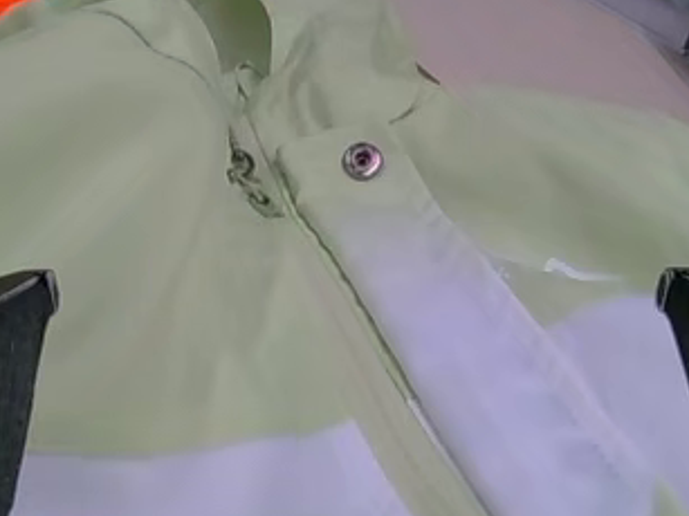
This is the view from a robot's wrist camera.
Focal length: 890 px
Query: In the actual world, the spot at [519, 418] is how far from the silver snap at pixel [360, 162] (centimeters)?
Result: 13 cm
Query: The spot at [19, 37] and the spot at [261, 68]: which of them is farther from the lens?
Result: the spot at [261, 68]
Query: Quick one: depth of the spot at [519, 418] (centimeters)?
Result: 25 cm
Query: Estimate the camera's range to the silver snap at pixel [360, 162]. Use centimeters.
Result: 34 cm
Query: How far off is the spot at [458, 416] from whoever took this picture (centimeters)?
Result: 24 cm
